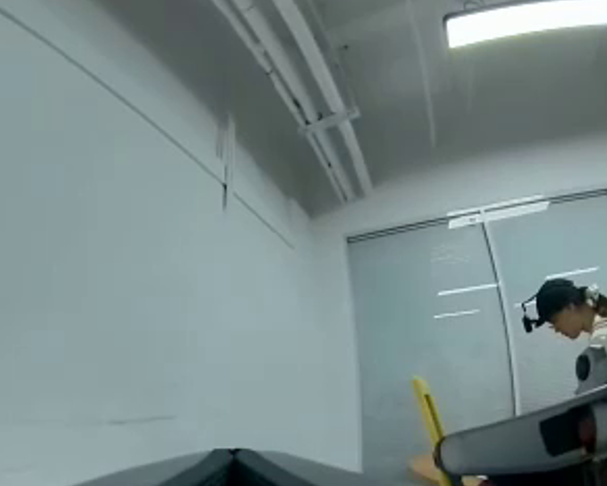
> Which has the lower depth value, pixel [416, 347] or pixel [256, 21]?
pixel [256, 21]
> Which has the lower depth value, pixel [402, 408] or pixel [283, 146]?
pixel [402, 408]
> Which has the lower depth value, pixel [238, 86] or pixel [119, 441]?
pixel [119, 441]
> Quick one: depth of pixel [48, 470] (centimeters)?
45
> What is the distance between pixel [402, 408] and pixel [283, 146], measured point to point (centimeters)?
228
